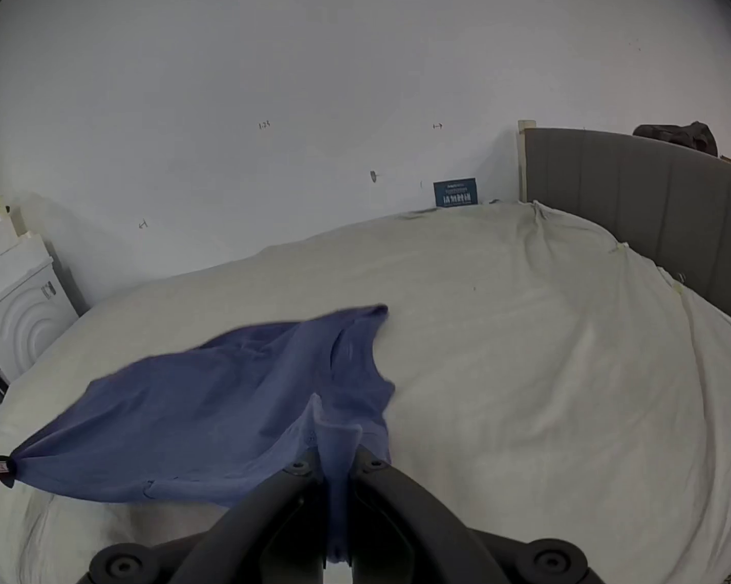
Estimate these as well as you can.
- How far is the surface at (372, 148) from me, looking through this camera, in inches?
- 39.1 inches
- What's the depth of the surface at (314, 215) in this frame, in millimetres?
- 1083 millimetres
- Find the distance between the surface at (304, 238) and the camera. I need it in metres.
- 1.118 metres
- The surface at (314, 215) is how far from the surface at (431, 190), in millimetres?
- 461 millimetres
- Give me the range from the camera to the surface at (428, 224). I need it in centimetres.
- 89.8 centimetres
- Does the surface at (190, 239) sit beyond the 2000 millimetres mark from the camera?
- no
